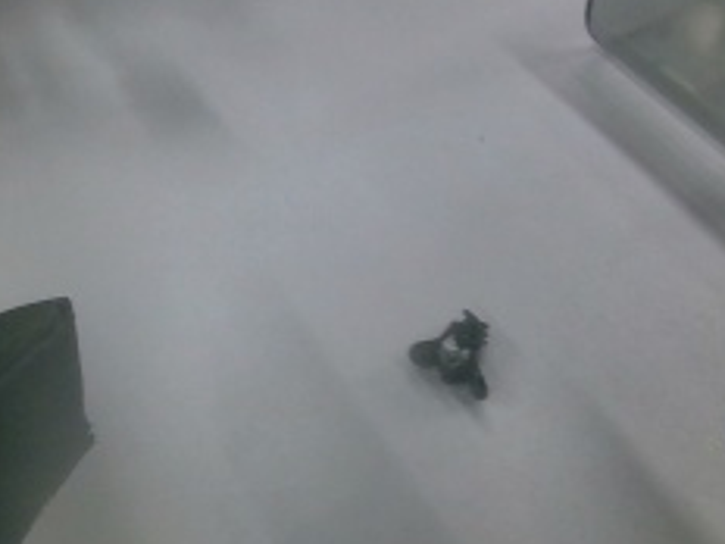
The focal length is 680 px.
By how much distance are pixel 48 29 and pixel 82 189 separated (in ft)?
0.237

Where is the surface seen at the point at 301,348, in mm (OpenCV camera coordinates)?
(-13, 16, 141)

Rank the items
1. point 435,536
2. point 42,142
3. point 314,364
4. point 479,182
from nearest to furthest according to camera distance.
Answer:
point 435,536
point 314,364
point 479,182
point 42,142

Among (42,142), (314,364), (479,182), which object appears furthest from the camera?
(42,142)

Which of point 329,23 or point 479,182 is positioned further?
point 329,23

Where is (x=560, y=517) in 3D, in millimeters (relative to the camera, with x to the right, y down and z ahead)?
(35, 43, 118)

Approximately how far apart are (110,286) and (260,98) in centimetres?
6.6

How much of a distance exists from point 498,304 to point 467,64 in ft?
0.248

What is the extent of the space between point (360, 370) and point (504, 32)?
10.9 centimetres

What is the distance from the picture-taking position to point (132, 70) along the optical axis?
196mm

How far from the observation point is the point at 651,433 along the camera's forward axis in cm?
12.5

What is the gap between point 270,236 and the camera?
0.518ft

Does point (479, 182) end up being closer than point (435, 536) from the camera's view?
No

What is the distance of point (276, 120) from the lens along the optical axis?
17.9cm

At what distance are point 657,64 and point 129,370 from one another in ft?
0.448

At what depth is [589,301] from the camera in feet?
0.464

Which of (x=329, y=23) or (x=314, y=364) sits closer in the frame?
(x=314, y=364)

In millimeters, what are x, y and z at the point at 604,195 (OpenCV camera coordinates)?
(55, -17, 156)

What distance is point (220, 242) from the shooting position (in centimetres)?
15.8

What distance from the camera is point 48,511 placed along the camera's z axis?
12.6cm

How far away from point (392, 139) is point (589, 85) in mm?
53

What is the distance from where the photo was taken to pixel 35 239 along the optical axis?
6.43 inches

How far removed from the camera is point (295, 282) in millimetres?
150
